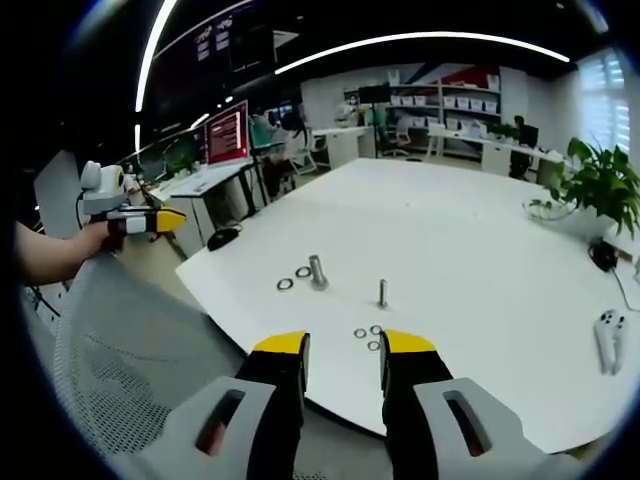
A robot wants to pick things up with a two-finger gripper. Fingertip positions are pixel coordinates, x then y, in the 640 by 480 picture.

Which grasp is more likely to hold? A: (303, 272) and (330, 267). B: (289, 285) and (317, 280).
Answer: A

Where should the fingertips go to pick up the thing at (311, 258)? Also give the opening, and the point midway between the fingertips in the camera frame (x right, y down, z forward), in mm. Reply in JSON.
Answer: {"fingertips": [[308, 279], [324, 262]], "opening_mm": 51, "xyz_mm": [-33, 57, 381]}

